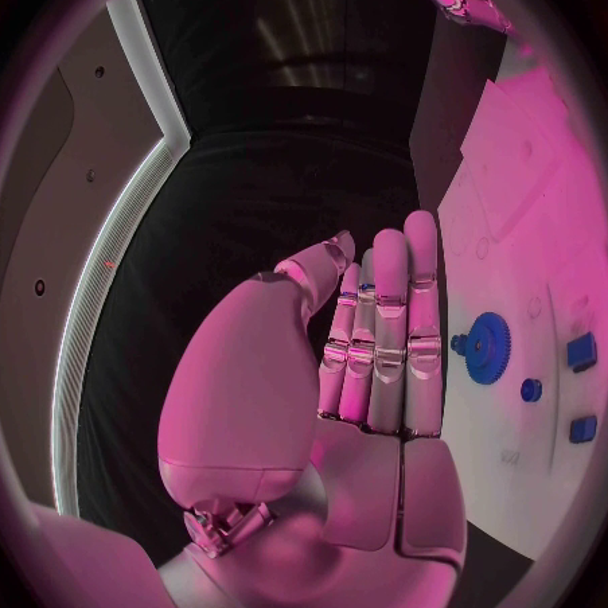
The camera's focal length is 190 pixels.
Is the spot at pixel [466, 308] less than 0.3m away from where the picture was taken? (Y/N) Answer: Y.
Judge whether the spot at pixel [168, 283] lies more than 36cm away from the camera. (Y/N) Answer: Y.
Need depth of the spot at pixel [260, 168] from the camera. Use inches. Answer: About 38in.
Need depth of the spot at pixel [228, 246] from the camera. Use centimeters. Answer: About 79cm.
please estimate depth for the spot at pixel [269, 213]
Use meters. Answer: About 0.84m.
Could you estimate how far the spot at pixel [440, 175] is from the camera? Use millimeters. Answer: About 285mm.
